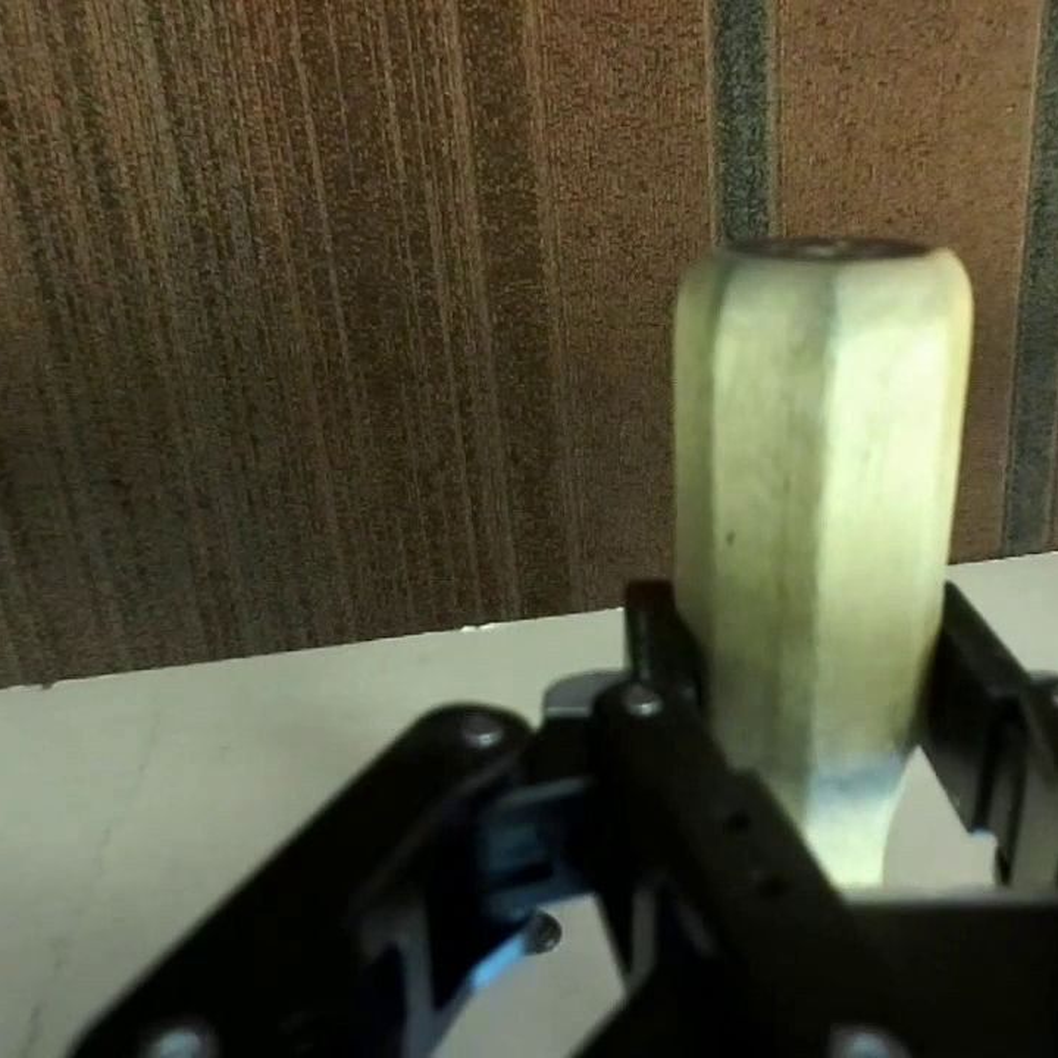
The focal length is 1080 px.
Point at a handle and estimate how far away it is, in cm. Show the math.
Position in the image: (822, 484)
Edges: (674, 548), (945, 570)
Size in pixels = √((945 − 674)² + (570 − 548)²) = 272 px
Actual size ≈ 3.5 cm
Depth = focal length × actual size / size in pixels = 1080 × 3.5 / 272 = 13.9 cm
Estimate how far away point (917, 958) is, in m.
0.090
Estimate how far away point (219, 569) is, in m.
0.972
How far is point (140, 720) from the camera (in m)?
0.349
